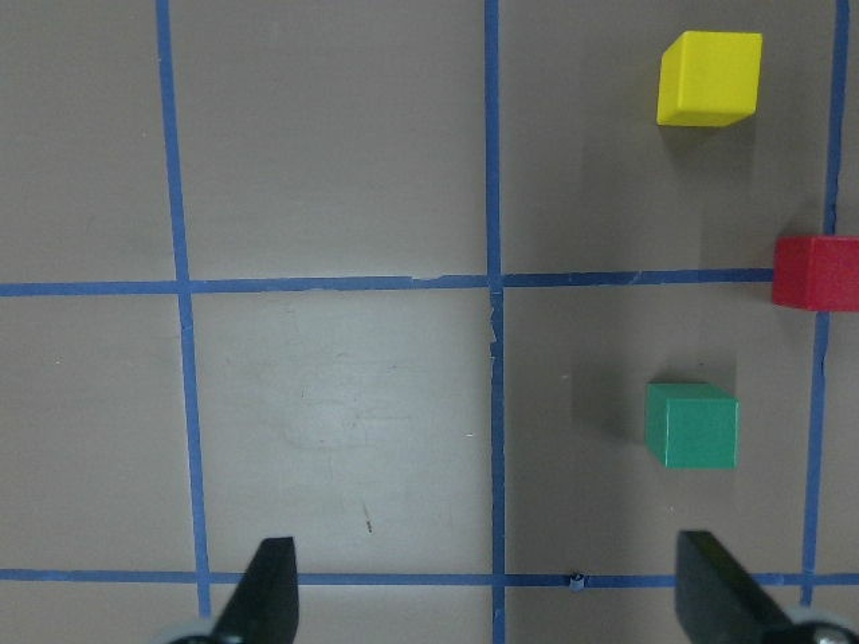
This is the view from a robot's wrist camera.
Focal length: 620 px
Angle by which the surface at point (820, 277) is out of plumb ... 87°
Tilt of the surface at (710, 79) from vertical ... 89°
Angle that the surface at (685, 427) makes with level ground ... 2°
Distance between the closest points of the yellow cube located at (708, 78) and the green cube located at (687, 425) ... 176 millimeters
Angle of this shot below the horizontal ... 82°
